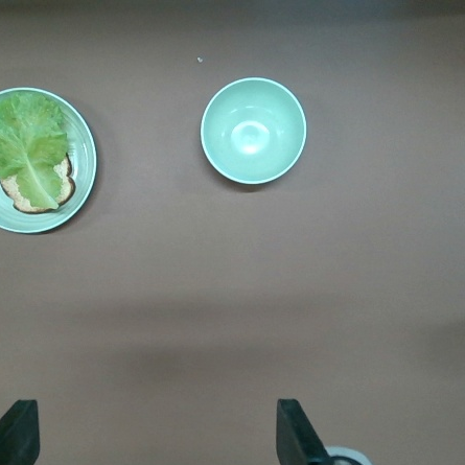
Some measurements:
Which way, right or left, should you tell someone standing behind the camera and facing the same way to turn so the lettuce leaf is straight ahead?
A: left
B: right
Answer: A
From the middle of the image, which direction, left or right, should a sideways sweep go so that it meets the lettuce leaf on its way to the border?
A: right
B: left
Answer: B
